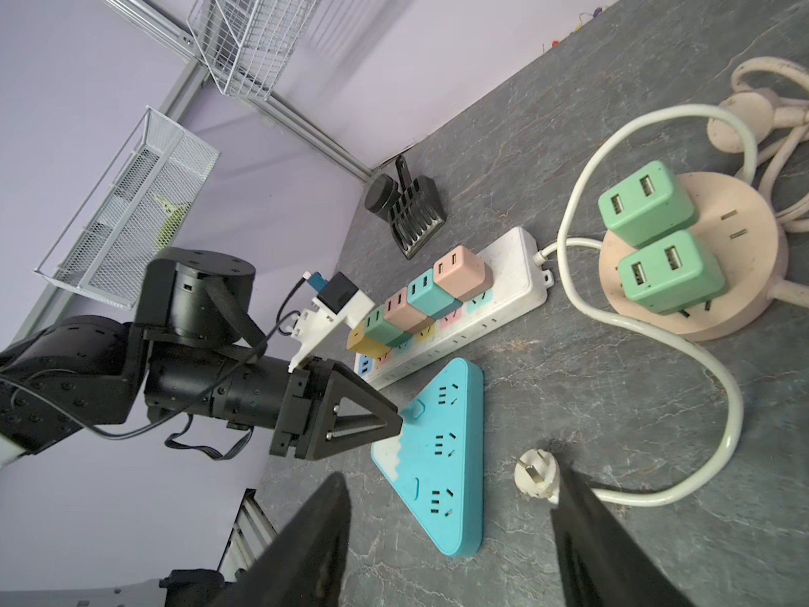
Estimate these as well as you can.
> When the round pink socket is the comparison point, does the white power strip sit closer to the camera or farther from it?
farther
> As the camera sees it, how much left or right, up or down, and forward or back does the round pink socket located at x=741, y=222 need to travel to get to the loose white three-pin plug located at x=537, y=474? Give it in metres.
left: 0.109 metres, down: 0.153 metres, forward: 0.038 metres
> left or right: which way does the round pink socket go to reach the white power strip?
left
> Moving the white power strip toward the loose white three-pin plug: up or down, as seen in the picture?
down
